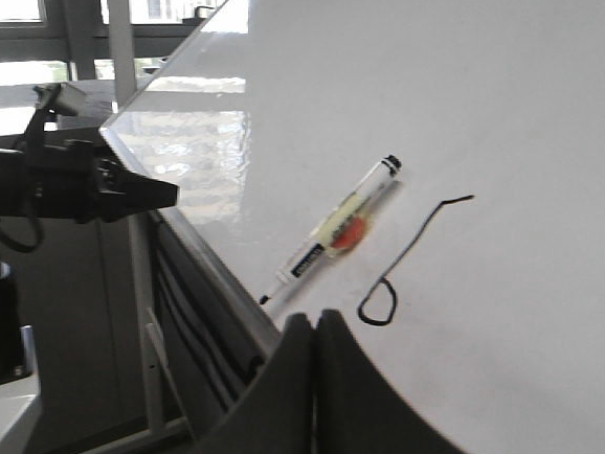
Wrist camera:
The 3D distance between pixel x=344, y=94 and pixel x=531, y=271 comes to 28.3cm.
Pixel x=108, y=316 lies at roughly 117.1cm from the camera.
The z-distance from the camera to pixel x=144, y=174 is 68.9cm.
